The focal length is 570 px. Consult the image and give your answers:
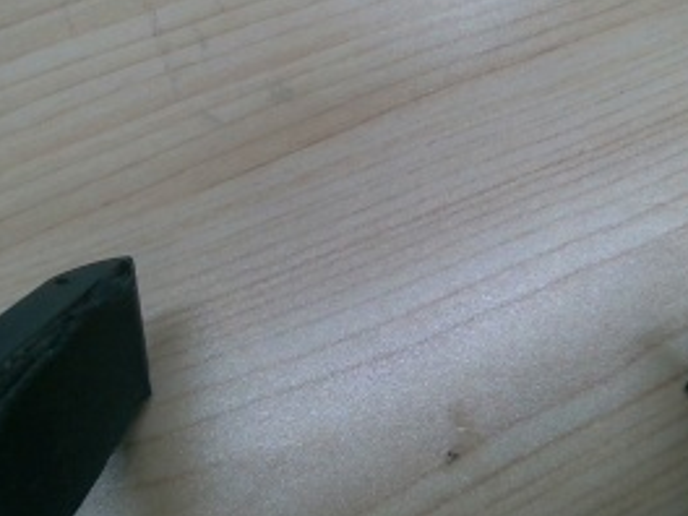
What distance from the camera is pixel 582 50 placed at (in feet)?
0.418

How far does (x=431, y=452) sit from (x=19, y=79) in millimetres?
121

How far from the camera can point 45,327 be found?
0.068 m

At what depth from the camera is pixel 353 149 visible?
0.389 feet

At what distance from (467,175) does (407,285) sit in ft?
0.090

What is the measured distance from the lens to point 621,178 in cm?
11.3

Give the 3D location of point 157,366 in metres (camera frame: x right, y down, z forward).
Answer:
(-0.033, 0.019, 0.101)

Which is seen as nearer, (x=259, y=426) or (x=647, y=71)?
(x=259, y=426)

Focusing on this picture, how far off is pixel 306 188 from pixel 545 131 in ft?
0.172

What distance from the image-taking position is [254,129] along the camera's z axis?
12.2 centimetres

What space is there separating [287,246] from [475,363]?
0.041 m

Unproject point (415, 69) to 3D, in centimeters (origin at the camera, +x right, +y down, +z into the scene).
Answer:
(1.6, -4.3, 12.7)

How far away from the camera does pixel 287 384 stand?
9.9cm

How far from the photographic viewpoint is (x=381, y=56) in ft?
0.423

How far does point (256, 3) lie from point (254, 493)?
0.110m

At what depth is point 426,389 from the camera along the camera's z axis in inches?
3.82

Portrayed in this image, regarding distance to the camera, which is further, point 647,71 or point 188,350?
point 647,71

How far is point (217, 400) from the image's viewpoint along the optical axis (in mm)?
98

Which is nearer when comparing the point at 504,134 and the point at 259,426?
the point at 259,426

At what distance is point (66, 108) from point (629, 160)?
0.400 feet

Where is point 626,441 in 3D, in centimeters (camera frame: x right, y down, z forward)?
(4.7, 3.0, 9.2)
